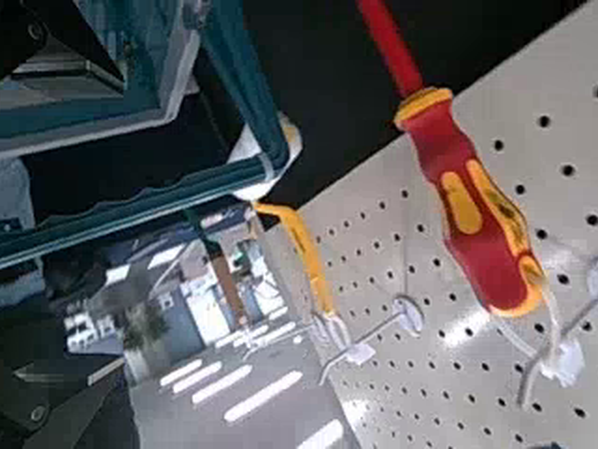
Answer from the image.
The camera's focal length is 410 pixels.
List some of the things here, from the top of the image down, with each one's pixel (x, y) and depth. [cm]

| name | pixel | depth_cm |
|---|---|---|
| red yellow screwdriver | [486, 234] | 16.3 |
| white pegboard hook | [408, 315] | 36.8 |

